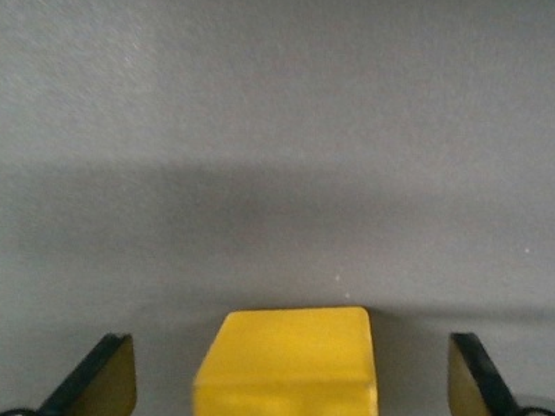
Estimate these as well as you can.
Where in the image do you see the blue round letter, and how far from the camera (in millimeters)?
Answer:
no blue round letter in this image
